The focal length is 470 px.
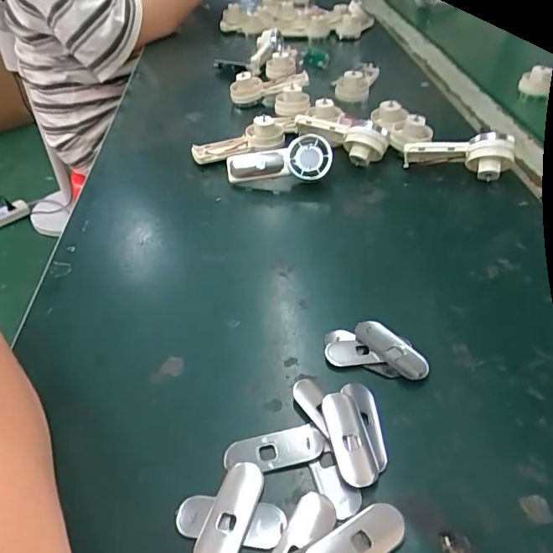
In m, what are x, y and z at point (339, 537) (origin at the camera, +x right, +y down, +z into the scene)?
(0.028, 0.114, 0.207)

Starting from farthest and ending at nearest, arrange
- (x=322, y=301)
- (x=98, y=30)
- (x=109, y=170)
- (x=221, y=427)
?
1. (x=98, y=30)
2. (x=109, y=170)
3. (x=322, y=301)
4. (x=221, y=427)

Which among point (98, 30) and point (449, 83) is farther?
point (98, 30)

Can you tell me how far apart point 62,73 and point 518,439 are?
905mm

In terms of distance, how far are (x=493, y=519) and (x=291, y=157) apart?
31.5 centimetres

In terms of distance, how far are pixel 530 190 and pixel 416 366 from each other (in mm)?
239

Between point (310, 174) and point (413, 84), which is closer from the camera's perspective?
point (310, 174)

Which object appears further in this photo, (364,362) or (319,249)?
(319,249)

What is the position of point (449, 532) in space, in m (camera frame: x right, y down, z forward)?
(0.077, 0.114, 0.211)

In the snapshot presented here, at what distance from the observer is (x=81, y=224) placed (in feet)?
1.30

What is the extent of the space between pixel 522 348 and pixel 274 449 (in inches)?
6.22

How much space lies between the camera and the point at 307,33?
77.0 cm

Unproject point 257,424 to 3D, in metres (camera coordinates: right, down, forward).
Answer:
(-0.010, 0.079, 0.254)

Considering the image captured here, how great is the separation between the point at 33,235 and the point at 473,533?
1.65 m

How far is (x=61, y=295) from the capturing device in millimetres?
339

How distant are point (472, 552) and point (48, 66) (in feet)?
3.10

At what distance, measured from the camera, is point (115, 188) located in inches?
17.50

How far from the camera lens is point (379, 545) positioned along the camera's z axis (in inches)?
8.08

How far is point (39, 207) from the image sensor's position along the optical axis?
1.58 m

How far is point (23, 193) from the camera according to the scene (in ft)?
5.54

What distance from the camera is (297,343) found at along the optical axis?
29.6 centimetres

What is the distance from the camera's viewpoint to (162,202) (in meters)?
0.43

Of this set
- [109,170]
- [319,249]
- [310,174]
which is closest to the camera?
[319,249]
